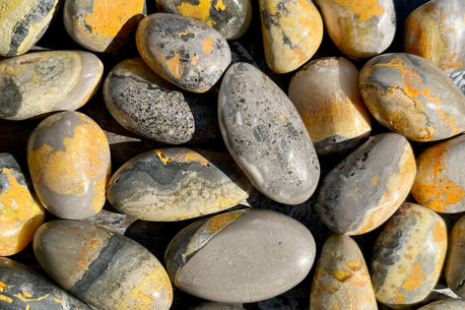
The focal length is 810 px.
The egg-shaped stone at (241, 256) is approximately 0.025 meters in width.
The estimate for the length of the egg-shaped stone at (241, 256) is 0.041 meters.
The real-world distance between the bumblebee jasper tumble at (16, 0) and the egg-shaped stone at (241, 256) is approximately 0.092 meters.
